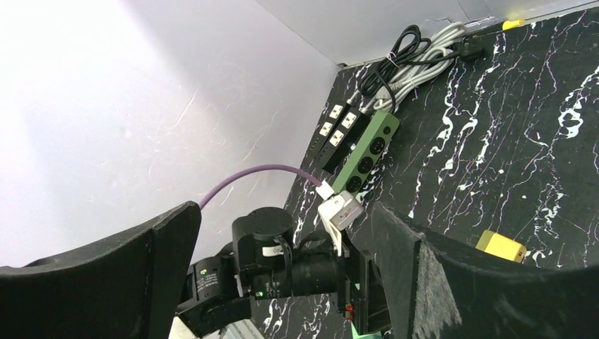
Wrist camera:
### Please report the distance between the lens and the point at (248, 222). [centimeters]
That's 35.4 cm.

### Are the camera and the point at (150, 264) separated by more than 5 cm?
yes

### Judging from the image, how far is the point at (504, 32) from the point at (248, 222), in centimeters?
53.0 cm or so.

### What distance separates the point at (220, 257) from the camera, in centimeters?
The depth is 38.9 cm.

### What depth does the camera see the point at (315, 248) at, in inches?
It's about 15.7 in away.

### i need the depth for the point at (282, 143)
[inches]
That's 33.5 in.

